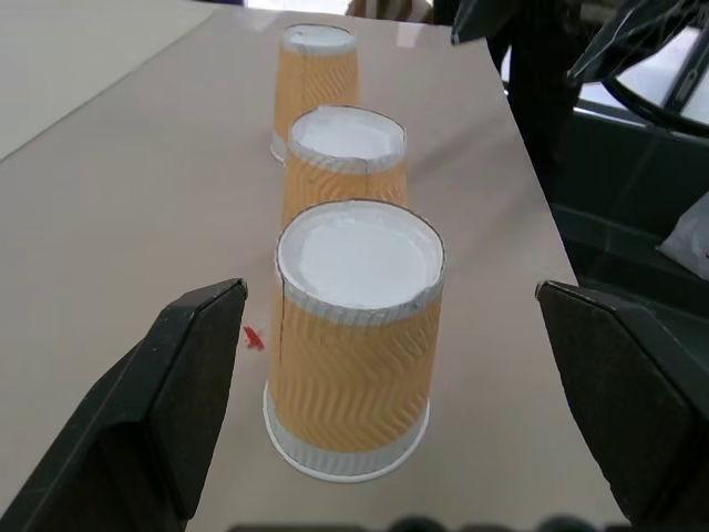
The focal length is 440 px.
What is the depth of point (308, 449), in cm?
16.0
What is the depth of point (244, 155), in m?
0.34
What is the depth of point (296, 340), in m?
0.13
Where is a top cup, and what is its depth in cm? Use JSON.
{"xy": [318, 71], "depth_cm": 29.0}
